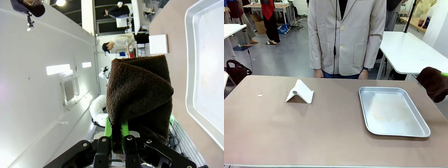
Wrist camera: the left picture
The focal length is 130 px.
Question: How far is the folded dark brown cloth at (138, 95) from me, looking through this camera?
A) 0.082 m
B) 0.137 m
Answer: B) 0.137 m

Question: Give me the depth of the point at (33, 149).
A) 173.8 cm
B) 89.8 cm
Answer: A) 173.8 cm

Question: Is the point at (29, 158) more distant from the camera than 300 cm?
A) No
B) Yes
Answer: A) No

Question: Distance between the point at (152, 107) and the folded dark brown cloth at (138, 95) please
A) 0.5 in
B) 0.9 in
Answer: B) 0.9 in

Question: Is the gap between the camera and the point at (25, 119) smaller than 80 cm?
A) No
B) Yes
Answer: A) No

